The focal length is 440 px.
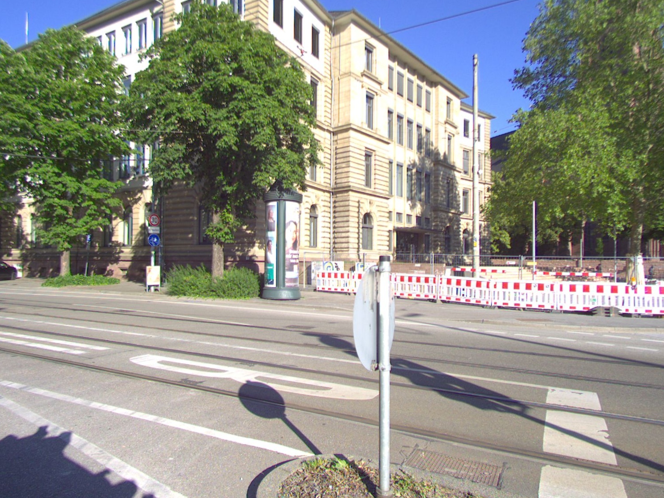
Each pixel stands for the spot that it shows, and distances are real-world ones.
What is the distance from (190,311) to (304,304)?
15.0ft

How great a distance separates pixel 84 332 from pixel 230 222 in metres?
10.5

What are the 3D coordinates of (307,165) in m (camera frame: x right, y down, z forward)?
(-1.15, -3.70, 20.10)

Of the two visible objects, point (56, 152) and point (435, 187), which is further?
point (435, 187)

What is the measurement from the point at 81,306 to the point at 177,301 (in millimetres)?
3886

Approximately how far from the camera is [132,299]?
1894 centimetres

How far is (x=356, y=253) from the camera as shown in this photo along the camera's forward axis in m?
33.4

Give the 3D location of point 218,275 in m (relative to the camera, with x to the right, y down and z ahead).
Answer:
(-5.11, 1.13, 19.68)

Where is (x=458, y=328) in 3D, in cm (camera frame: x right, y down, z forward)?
(318, 193, 1139)

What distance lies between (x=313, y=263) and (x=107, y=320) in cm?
1603

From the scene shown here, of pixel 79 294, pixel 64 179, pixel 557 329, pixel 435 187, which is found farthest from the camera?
pixel 435 187

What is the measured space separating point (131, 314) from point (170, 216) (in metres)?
17.1

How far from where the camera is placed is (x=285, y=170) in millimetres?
17427

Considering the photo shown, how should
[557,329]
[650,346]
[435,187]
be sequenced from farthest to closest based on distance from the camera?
1. [435,187]
2. [557,329]
3. [650,346]

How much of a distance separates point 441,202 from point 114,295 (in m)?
32.9

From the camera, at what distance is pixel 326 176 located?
109 feet

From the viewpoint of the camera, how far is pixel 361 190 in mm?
33492

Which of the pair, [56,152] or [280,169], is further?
[56,152]

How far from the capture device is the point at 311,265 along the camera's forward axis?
26.8 metres

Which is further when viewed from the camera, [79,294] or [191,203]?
[191,203]

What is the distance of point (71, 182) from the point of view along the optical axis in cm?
2384

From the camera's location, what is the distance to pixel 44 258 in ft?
116

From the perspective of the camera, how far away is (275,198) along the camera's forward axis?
59.2 feet
